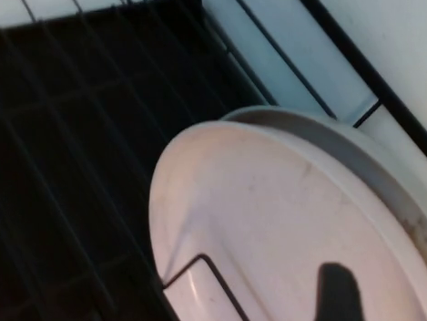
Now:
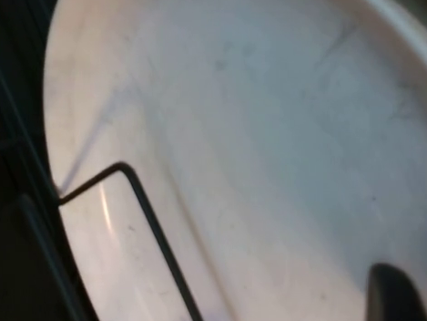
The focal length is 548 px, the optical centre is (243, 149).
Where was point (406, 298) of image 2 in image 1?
on the gripper
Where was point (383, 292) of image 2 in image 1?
on the gripper
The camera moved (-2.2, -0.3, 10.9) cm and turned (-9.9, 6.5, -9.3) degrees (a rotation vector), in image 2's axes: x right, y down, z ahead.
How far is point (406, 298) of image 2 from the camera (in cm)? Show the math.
Same point in image 1: it moves with the camera, so can't triangulate
Depth by eye ≈ 9.5 cm
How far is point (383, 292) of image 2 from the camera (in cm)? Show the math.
Same point in image 1: it moves with the camera, so can't triangulate
Depth by eye ≈ 10.1 cm
